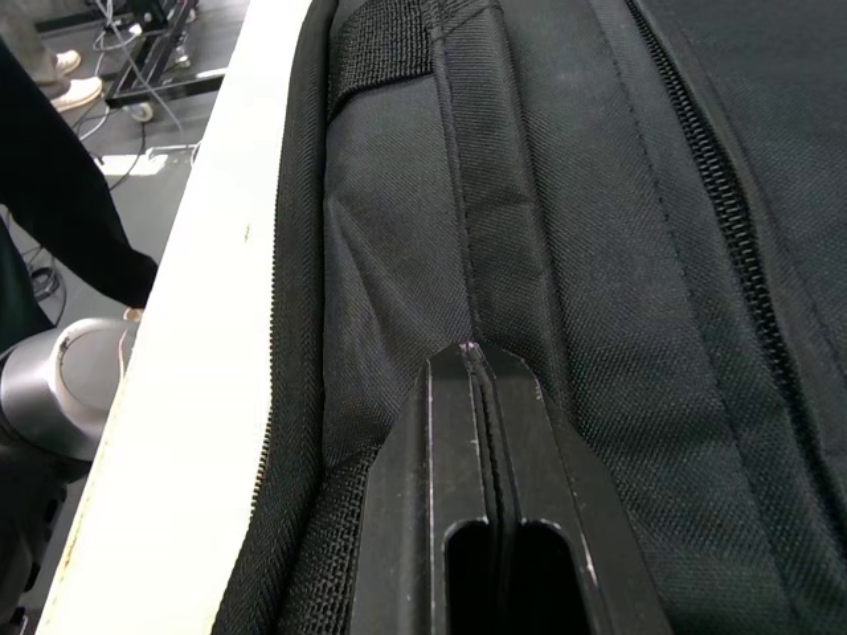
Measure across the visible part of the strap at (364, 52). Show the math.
Actual size ≈ 3.0 cm
Edge pixels: (330, 68), (422, 25)
Apparent size = sqrt((422 - 330)^2 + (68 - 25)^2) = 102 px
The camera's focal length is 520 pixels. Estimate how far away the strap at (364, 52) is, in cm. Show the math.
Distance from the camera = focal length * actual size / apparent size = 520 * 3.0 / 102 = 15.3 cm
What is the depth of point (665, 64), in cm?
12.3
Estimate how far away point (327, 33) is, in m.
0.165
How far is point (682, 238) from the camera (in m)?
0.099
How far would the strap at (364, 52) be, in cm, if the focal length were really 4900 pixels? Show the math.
Distance from the camera = focal length * actual size / apparent size = 4900 * 3.0 / 102 = 144.1 cm
